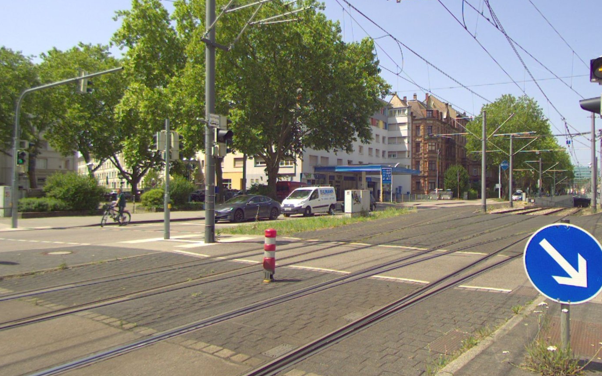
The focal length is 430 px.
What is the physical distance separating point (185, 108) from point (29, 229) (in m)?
23.3

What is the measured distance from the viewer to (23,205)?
23.7 m

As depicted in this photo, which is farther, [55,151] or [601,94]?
[55,151]

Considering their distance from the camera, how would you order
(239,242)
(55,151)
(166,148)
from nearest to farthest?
(239,242) → (166,148) → (55,151)

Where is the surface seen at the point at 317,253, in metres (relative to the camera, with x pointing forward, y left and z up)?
(9.53, -0.39, -1.40)

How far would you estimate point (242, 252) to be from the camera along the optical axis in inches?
381

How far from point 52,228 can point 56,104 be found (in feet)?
156

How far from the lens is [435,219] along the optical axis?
18851 millimetres

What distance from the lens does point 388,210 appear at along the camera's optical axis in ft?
79.9

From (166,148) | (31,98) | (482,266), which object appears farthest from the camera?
(31,98)

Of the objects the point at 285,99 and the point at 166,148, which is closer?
the point at 166,148

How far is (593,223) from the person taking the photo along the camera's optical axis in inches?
693

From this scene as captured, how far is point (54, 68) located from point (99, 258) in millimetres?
50547

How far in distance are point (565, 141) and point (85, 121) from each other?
162 feet

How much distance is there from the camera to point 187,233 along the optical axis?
13.5 m

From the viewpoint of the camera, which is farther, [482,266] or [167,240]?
[167,240]

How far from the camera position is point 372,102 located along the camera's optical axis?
129 feet

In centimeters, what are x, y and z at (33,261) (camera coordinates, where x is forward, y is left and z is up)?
(824, 491, -131)

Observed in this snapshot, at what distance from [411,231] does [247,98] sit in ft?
76.6

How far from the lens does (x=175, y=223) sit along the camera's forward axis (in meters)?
18.0

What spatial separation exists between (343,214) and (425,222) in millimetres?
3649

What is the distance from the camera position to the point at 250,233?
13239 mm

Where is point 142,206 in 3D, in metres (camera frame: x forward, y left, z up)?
(29.56, 10.64, -1.19)
